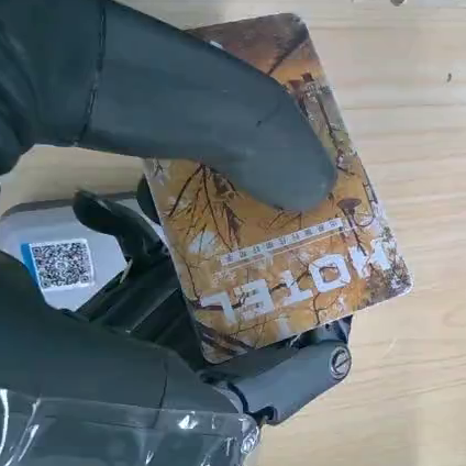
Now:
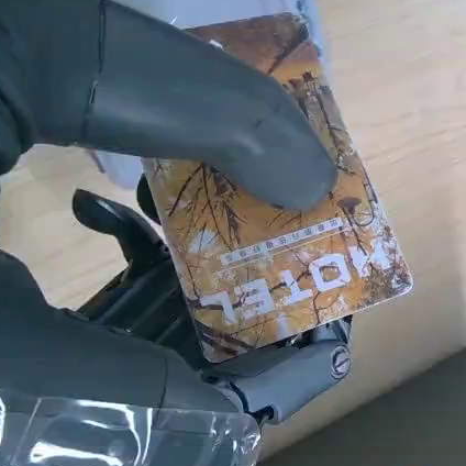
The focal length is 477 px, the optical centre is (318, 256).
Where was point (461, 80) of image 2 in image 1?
[449, 318]
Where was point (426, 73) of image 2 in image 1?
[412, 308]
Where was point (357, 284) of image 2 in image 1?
moved
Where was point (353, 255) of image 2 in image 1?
moved
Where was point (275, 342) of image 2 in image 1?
moved
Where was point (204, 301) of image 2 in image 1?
moved
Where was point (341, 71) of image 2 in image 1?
hidden
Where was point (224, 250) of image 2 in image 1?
moved
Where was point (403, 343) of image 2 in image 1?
out of view
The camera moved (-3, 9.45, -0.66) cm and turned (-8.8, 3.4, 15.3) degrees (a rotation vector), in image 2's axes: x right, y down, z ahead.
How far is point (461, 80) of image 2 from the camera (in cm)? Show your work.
Same point in image 1: (449, 318)
Lens distortion: small
With the camera's turn undone = (449, 318) rotated by (8.8, -3.4, -15.3) degrees = (421, 213)
Disparity in y = 213 - 80 = 133 px
Pixels from centre = 213 - 256 = -43 px
Depth = (focal length · move down - pixels from centre · move ahead) / disparity = (477 · 9.45 - (-43) · (-0.66)) / 133 = (4507.65 - 28.38) / 133 = 4479.27 / 133 = 33.7 cm
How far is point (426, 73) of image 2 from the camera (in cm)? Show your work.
Same point in image 1: (412, 308)
Lens distortion: small
With the camera's turn undone = (412, 308) rotated by (8.8, -3.4, -15.3) degrees = (384, 213)
Disparity in y = 213 - 73 = 140 px
Pixels from centre = 213 - 256 = -43 px
Depth = (focal length · move down - pixels from centre · move ahead) / disparity = (477 · 9.45 - (-43) · (-0.66)) / 140 = (4507.65 - 28.38) / 140 = 4479.27 / 140 = 32.0 cm
